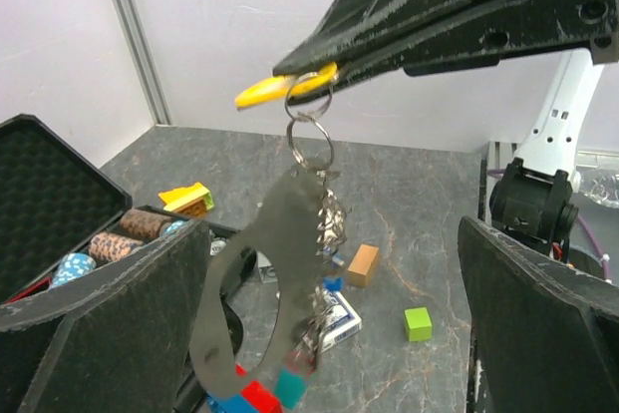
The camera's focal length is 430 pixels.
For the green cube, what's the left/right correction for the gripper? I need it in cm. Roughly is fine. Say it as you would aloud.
Right nine centimetres
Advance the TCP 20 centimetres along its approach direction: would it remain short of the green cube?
No
